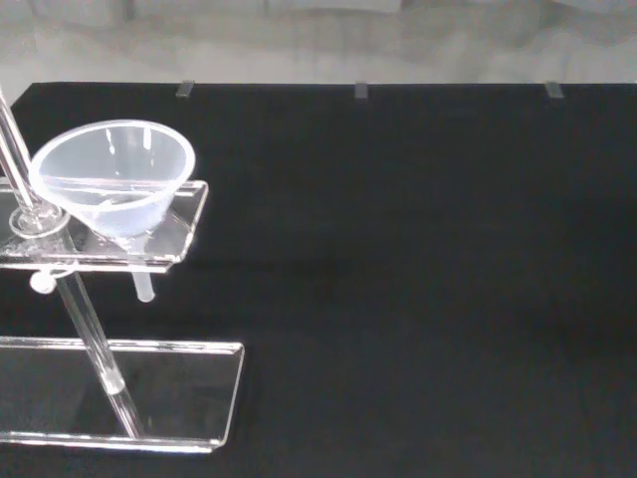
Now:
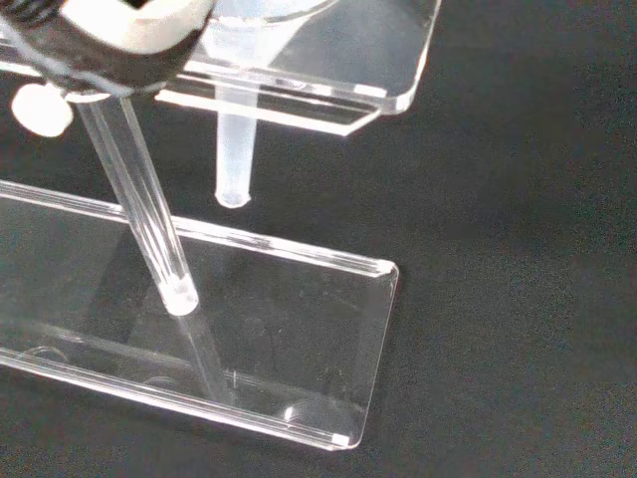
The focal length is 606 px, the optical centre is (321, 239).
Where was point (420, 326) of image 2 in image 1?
[258, 377]
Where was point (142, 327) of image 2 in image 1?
[94, 403]
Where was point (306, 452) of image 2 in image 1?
[191, 454]
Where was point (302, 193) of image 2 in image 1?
[189, 313]
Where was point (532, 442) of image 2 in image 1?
[318, 427]
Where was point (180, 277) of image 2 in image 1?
[113, 368]
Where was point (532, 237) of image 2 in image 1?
[325, 317]
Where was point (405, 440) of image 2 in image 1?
[248, 438]
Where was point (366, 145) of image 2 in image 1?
[228, 278]
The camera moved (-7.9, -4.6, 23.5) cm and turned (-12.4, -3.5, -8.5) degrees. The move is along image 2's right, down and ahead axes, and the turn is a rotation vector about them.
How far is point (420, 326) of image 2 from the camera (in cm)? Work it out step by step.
Match in image 1: (258, 377)
Lens distortion: small
Without the rotation = (258, 377) rotated by (12.4, 3.5, 8.5) degrees = (287, 236)
Disparity in x = 287 - 420 = -133 px
Pixels from centre = 287 - 321 = -34 px
Depth = (focal length * move right - pixels from centre * move ahead) / disparity = (606 * (-7.9) - (-34) * 23.5) / (-133) = (-4787.4 - (-799)) / (-133) = -3988.4 / (-133) = 30.0 cm
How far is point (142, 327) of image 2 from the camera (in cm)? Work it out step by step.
Match in image 1: (94, 403)
Lens distortion: small
Without the rotation = (94, 403) rotated by (12.4, 3.5, 8.5) degrees = (130, 236)
Disparity in y = 236 - 327 = -91 px
Pixels from centre = 236 - 239 = -3 px
Depth = (focal length * move down - pixels from centre * move ahead) / disparity = (606 * (-4.6) - (-3) * 23.5) / (-91) = (-2787.6 - (-70.5)) / (-91) = -2717.1 / (-91) = 29.9 cm
